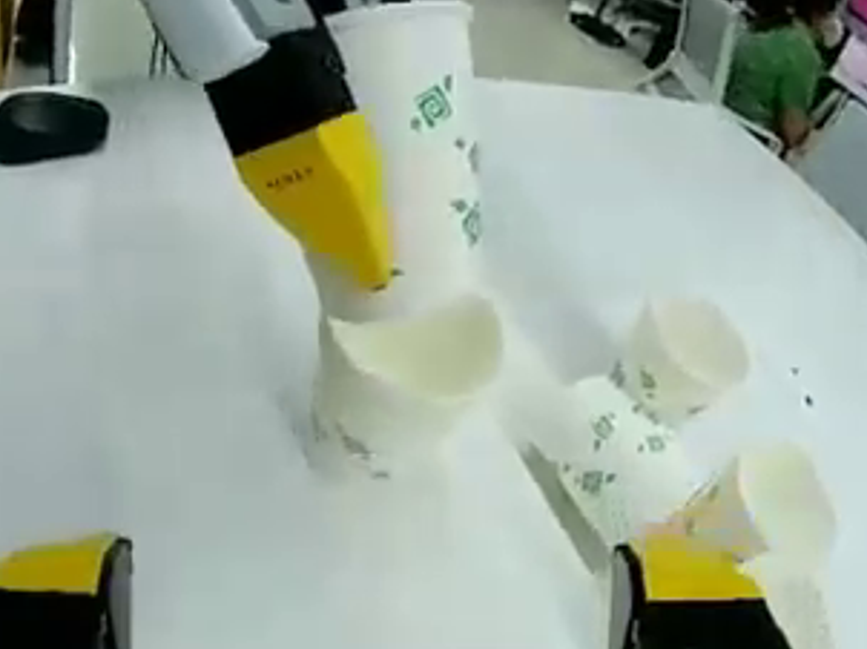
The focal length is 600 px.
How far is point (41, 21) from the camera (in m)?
1.623
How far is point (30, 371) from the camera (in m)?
0.264
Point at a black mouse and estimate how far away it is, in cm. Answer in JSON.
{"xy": [35, 127], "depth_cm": 37.9}
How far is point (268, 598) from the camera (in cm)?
21.8
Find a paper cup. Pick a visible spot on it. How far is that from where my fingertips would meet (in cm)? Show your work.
Where the fingertips would meet: at (419, 491), depth ≈ 12.8 cm
Paper cup: at (406, 50), depth ≈ 14.6 cm
Ahead = object depth - fingertip depth = 14.6 - 12.8 = 1.8 cm
Right of the fingertips ≈ -0.2 cm
Down from the fingertips ≈ -10.5 cm
Distance = √(ahead² + right² + down²) = √(1.8² + (-0.2)² + (-10.5)²) = 10.7 cm
